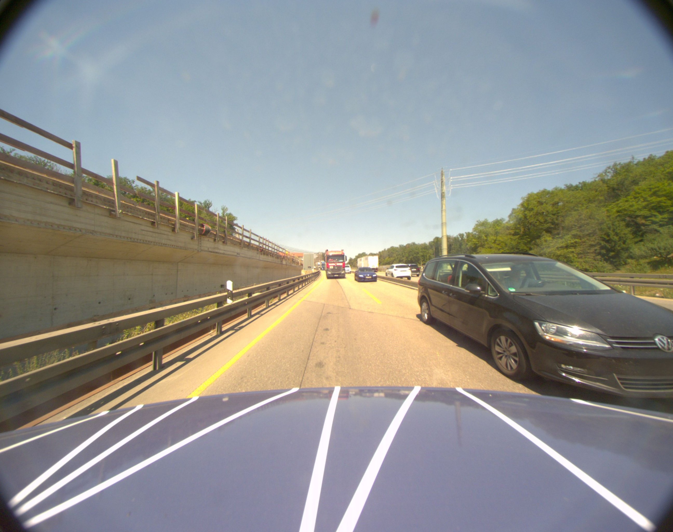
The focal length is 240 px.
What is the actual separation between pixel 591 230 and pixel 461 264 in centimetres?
6478

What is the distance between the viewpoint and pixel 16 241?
5227mm

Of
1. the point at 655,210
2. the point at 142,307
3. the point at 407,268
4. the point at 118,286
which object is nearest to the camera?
the point at 118,286

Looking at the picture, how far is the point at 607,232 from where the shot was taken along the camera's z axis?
46720 mm

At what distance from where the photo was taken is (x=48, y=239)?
5.62m

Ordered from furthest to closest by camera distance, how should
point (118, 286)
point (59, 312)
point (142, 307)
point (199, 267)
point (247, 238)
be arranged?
point (247, 238)
point (199, 267)
point (142, 307)
point (118, 286)
point (59, 312)

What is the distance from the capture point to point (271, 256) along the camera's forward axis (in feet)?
85.3

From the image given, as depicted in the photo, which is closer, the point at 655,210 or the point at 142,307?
the point at 142,307

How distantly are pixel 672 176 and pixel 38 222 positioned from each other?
301ft

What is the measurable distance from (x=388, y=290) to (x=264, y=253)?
1351 centimetres

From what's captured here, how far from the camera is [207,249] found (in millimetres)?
12564

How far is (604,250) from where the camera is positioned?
47.2 meters

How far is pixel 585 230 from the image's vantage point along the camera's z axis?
158 ft

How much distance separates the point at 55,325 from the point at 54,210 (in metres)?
3.27

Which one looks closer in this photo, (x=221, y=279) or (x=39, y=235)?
(x=39, y=235)

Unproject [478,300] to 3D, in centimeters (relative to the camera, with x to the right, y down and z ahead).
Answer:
(242, 55, 406)

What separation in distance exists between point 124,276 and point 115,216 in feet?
9.08

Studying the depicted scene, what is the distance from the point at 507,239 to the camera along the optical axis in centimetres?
7059

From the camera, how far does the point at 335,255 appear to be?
30.6 metres

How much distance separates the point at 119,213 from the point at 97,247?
48.2 inches

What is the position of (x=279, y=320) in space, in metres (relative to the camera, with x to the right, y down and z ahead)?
(-1.88, 1.68, 7.68)

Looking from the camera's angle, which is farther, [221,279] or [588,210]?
[588,210]

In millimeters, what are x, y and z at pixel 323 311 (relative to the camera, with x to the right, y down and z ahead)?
(-536, 1619, 9059)
